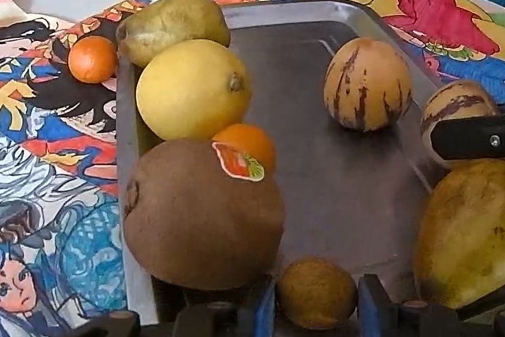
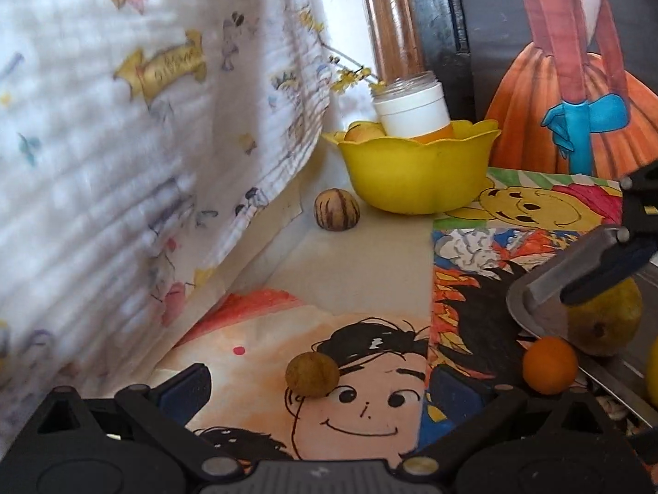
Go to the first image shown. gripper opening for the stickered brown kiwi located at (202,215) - 5.9 cm.
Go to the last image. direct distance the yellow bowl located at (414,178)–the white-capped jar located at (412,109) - 7.7 cm.
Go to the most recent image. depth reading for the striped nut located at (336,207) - 36.8 cm.
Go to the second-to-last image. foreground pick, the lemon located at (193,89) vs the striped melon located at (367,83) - The lemon.
